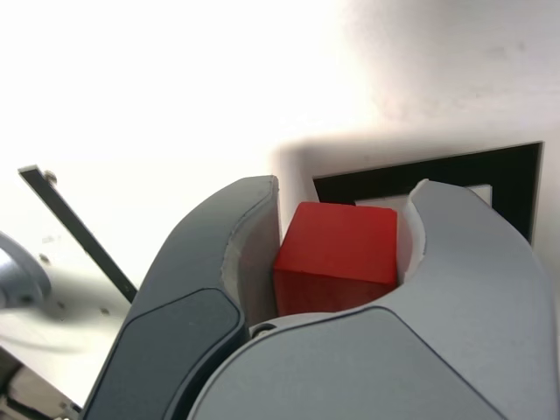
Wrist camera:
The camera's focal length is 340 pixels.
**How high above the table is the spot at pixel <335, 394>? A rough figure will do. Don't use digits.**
Twelve centimetres

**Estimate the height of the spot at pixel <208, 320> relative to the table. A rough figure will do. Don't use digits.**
Eleven centimetres

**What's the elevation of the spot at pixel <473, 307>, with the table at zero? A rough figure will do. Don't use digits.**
Ten centimetres

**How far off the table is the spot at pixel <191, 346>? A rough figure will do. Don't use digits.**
Twelve centimetres

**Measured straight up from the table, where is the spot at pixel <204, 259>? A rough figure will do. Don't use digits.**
Nine centimetres

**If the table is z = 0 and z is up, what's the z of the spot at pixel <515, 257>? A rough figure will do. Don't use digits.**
Nine centimetres

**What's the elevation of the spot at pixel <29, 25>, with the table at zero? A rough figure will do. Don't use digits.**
Zero centimetres

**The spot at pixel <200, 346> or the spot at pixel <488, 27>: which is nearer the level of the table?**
The spot at pixel <488, 27>

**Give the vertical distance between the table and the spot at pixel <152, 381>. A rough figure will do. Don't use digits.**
Twelve centimetres

